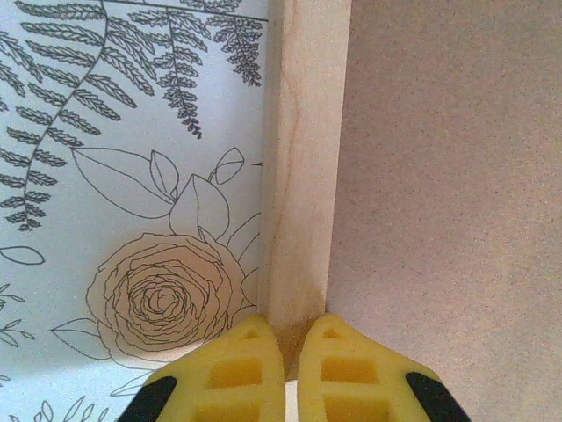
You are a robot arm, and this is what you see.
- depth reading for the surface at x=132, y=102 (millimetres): 79
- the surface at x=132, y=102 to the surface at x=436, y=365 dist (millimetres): 126
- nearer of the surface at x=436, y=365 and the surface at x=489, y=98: surface at x=489, y=98
